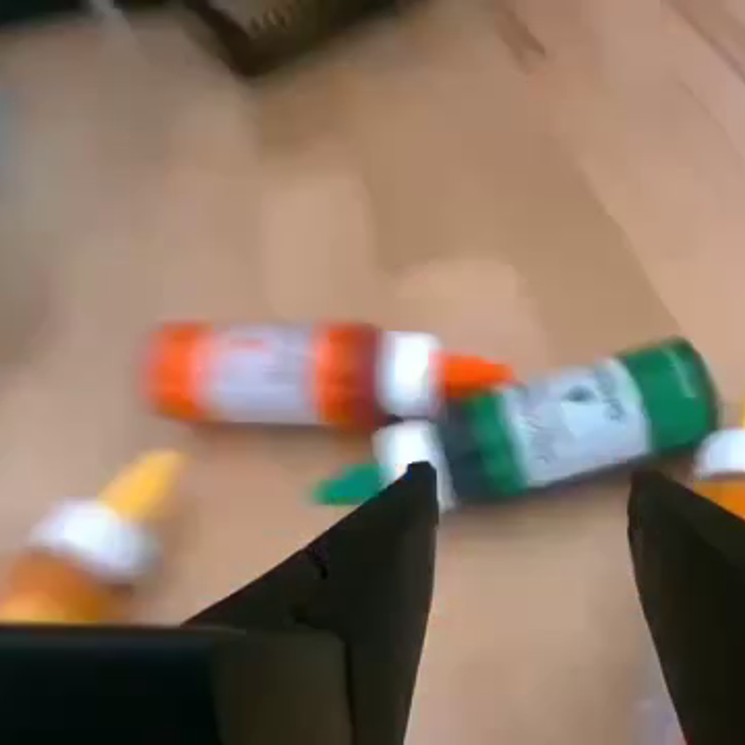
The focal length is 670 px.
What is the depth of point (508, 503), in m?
0.214
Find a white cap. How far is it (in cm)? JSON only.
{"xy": [739, 452], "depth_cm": 18.2}
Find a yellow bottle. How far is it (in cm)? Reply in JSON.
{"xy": [77, 570], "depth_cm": 18.8}
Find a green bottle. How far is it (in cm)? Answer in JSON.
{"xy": [615, 412], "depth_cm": 19.4}
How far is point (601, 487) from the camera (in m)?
0.213
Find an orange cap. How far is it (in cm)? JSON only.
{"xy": [472, 373], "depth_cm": 21.6}
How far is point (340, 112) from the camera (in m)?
0.346
